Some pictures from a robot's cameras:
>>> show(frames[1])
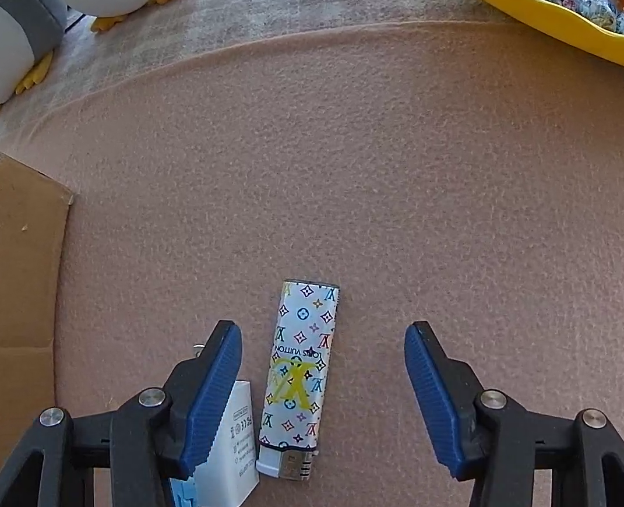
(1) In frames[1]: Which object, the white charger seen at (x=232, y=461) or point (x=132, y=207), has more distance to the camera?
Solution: Point (x=132, y=207).
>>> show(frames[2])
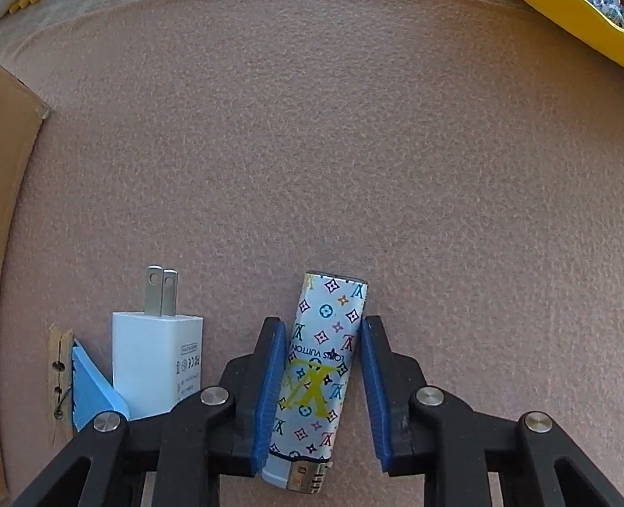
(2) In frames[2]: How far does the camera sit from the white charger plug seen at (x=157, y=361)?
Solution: Roughly 10.0 centimeters.
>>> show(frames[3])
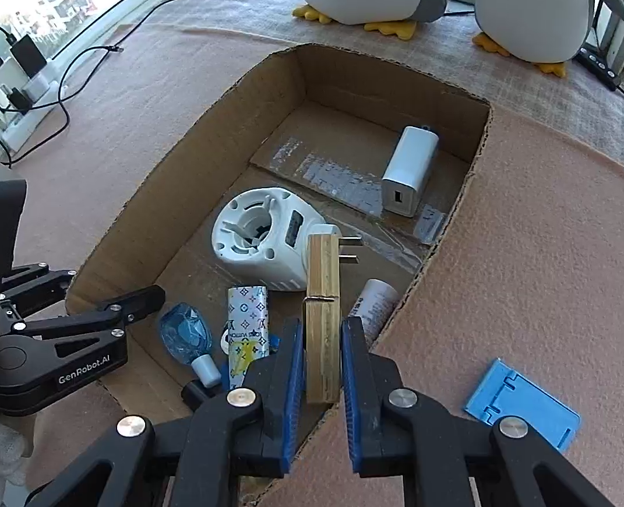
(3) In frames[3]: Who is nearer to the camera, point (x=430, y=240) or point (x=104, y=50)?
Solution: Point (x=430, y=240) is nearer the lens.
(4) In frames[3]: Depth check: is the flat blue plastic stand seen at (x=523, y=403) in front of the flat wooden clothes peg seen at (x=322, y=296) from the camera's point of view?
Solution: Nope
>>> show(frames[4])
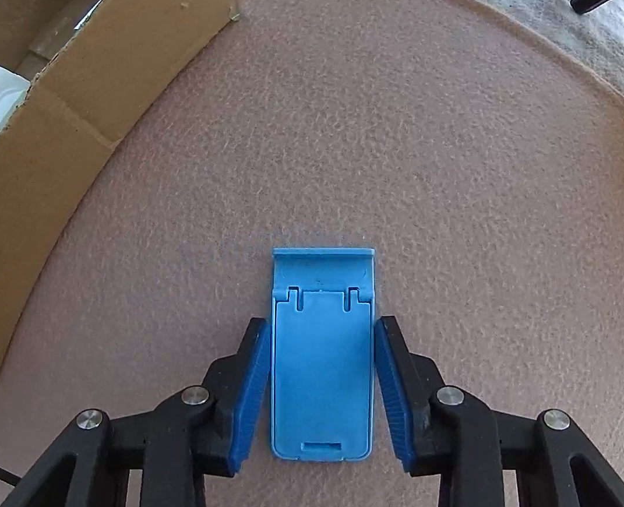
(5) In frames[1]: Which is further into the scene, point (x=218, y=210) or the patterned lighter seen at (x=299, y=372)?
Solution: Point (x=218, y=210) is further away.
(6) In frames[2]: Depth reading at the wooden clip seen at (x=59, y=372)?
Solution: 12.2 centimeters or so.
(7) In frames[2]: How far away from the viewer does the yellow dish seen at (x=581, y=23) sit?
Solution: It's about 10.1 centimeters away.
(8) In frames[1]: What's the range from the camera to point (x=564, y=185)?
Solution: Close to 13.0 centimeters.
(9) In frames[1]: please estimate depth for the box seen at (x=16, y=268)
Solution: 14.6 centimeters.
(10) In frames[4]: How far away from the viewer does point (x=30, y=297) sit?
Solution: The depth is 14.0 centimeters.
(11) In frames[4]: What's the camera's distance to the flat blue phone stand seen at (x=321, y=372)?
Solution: Roughly 11.8 centimeters from the viewpoint.
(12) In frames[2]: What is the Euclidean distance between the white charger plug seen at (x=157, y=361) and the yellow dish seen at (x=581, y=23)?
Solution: Close to 21.4 centimeters.
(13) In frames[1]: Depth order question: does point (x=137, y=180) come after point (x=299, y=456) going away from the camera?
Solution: Yep
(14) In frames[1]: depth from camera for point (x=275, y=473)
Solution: 12.6 centimeters, roughly.
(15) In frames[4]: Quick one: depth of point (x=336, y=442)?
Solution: Point (x=336, y=442) sits about 11.2 centimeters away.
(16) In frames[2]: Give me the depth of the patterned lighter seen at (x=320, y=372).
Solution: It's 11.6 centimeters away.
